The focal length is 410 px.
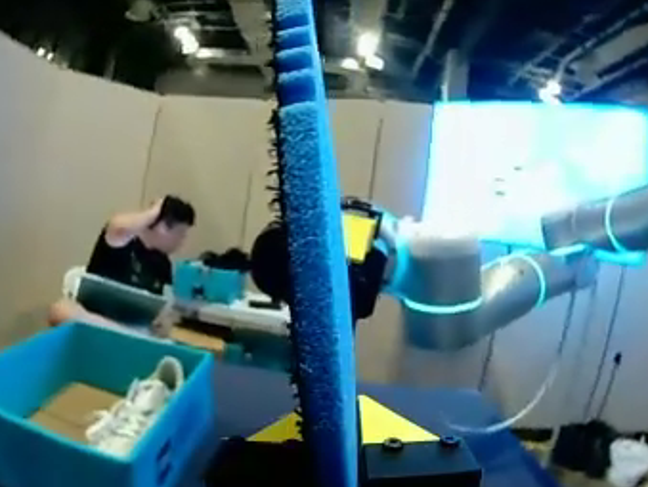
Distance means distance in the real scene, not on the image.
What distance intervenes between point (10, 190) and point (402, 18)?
4.971 metres

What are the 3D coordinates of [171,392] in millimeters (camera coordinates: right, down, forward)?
(-237, 228, 561)

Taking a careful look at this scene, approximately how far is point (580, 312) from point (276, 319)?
68.45 inches

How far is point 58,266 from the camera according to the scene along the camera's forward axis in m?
2.148

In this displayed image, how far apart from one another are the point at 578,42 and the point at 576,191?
14.399ft

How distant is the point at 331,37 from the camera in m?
5.430

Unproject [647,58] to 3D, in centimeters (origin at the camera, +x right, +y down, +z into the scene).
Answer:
(445.6, -261.3, 383.4)

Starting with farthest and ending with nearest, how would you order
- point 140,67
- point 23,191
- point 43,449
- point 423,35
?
point 140,67 → point 423,35 → point 23,191 → point 43,449

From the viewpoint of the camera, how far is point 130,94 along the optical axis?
95.64 inches

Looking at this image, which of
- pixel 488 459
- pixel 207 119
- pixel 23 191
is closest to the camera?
pixel 488 459

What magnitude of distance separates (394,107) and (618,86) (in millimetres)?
4522

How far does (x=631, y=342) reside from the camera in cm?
193.1

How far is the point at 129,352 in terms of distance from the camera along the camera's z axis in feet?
2.229

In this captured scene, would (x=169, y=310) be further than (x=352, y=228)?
Yes

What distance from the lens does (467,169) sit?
1.757 metres

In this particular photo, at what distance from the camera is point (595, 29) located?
3797 mm

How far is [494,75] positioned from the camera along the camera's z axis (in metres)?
5.121

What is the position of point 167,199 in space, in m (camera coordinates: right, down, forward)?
(-0.722, -0.201, 1.758)

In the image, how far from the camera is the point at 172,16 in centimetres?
518.1

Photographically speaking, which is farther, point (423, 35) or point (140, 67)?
point (140, 67)

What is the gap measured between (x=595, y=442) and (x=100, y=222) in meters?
3.351

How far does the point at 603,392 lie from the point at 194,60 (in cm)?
711.8

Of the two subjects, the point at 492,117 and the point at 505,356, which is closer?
the point at 492,117
